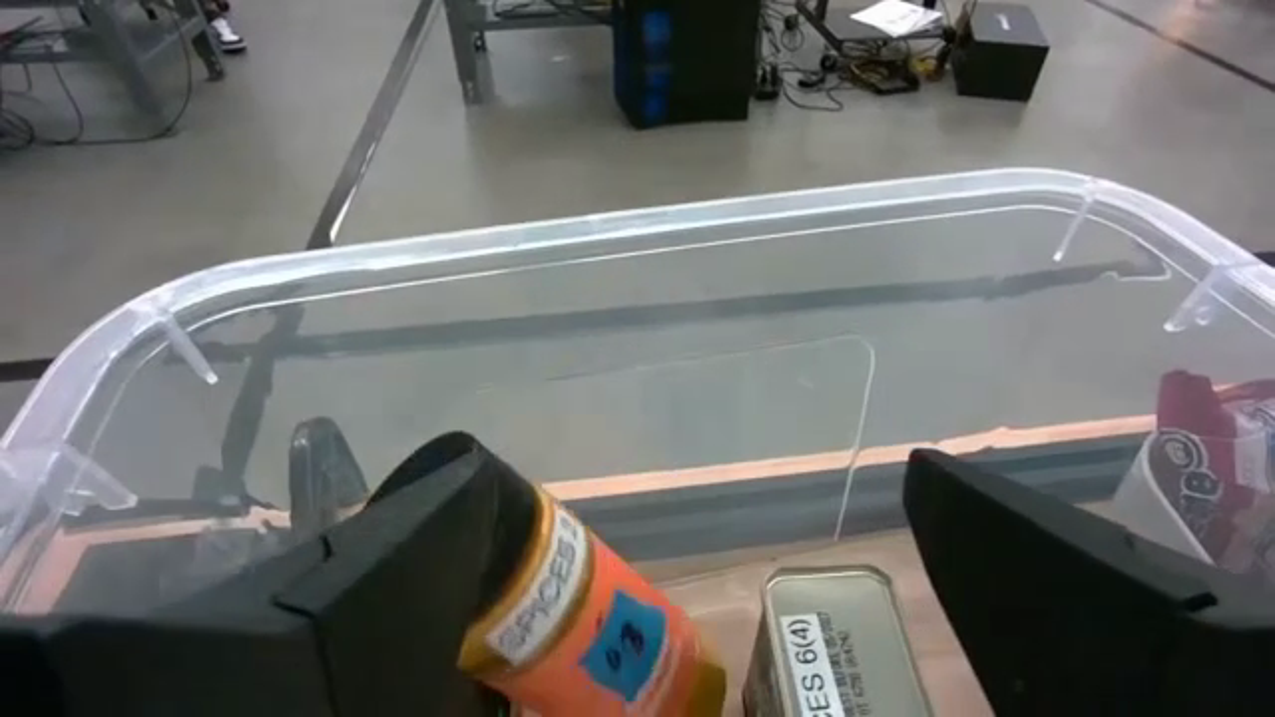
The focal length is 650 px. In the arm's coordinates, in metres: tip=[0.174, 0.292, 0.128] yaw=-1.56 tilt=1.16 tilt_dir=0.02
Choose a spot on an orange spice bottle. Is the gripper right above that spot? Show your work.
Orange spice bottle: at (580, 606)
Spot straight below the gripper: (686, 681)
Gap right in the image ≈ -0.027 m
Gap up in the image ≈ 0.006 m
Image right, in the arm's axes = (cos(yaw), sin(yaw)) = (cos(-1.56), sin(-1.56)) = (0.011, -1.000)
Image up, in the arm's axes = (-sin(yaw), cos(yaw)) = (1.000, 0.011)
Move = gap right × image right + gap up × image up = -0.027 × (0.011, -1.000) + 0.006 × (1.000, 0.011) = (0.006, 0.027) m
Goal = tip + move = (0.174, 0.292) + (0.006, 0.027) = (0.180, 0.319) m
Length of the move = √(0.006² + 0.027²) = 0.028 m
Lined up (within 0.02 m)? 0.028 ≥ 0.02, so no
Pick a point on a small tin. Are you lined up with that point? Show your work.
Small tin: at (827, 638)
Spot straight below the gripper: (686, 681)
Gap right in the image ≈ 0.031 m
Gap up in the image ≈ -0.002 m
Image right, in the arm's axes = (cos(yaw), sin(yaw)) = (cos(-1.56), sin(-1.56)) = (0.011, -1.000)
Image up, in the arm's axes = (-sin(yaw), cos(yaw)) = (1.000, 0.011)
Move = gap right × image right + gap up × image up = 0.031 × (0.011, -1.000) + (-0.002) × (1.000, 0.011) = (-0.002, -0.031) m
Goal = tip + move = (0.174, 0.292) + (-0.002, -0.031) = (0.172, 0.261) m
Length of the move = √((-0.002)² + (-0.031)²) = 0.031 m
Lined up (within 0.02 m)? 0.031 ≥ 0.02, so no
